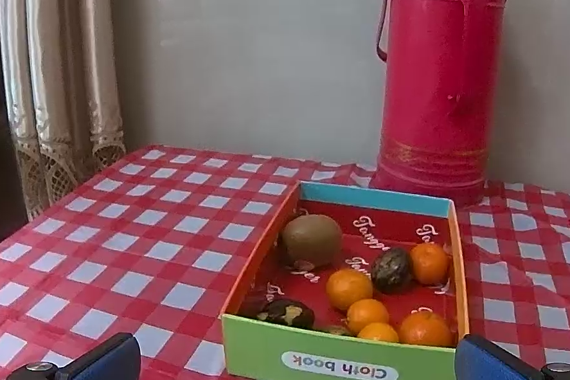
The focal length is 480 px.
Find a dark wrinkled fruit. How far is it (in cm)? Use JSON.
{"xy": [390, 272], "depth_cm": 41.2}
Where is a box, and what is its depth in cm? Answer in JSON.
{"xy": [376, 220], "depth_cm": 50.7}
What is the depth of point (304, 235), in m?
0.44
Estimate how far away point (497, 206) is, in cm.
59.6
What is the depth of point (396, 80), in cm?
55.6
